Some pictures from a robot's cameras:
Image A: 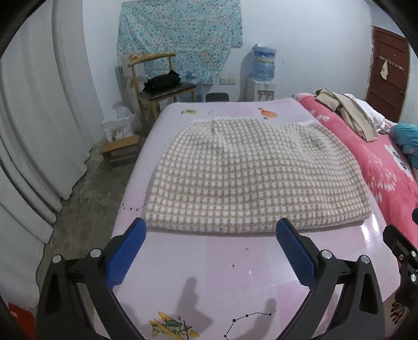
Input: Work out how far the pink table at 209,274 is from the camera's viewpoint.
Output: 0.180m.
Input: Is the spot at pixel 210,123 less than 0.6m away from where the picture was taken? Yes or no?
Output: Yes.
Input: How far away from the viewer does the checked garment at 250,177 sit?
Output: 0.238m.
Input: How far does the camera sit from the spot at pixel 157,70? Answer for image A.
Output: 1.296m.
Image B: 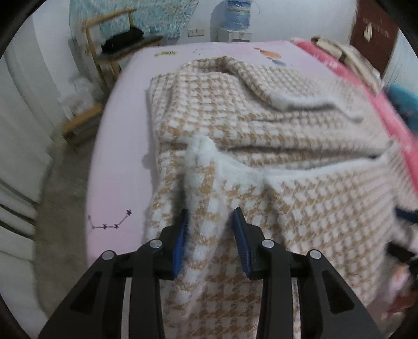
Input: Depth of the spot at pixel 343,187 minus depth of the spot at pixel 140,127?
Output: -0.068m.
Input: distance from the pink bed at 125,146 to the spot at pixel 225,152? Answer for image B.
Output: 0.109m.
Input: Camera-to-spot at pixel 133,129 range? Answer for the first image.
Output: 1.258m.
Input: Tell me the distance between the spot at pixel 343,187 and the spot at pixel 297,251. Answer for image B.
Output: 0.070m.
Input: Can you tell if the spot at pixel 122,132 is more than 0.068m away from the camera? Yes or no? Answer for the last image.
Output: Yes.
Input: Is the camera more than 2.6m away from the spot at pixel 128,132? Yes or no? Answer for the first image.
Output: No.
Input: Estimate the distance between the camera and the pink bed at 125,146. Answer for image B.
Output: 0.157m.
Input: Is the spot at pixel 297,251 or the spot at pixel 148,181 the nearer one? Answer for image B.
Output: The spot at pixel 297,251.
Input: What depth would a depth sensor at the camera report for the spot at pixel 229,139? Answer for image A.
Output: 0.308m.
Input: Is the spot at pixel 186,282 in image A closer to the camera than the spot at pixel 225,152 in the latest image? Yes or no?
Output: No.
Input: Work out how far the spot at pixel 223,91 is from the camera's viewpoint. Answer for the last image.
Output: 0.152m.
